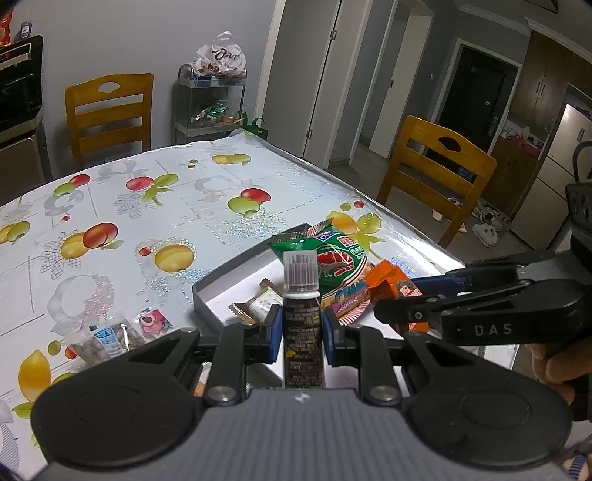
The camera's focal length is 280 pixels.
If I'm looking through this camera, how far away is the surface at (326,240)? approximately 30.1 cm
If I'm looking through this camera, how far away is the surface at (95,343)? approximately 19.2 cm
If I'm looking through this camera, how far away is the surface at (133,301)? approximately 27.7 cm
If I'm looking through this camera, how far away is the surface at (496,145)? approximately 269.0 cm
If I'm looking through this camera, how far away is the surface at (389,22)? approximately 182.1 cm
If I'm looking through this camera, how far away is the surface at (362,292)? approximately 29.5 cm
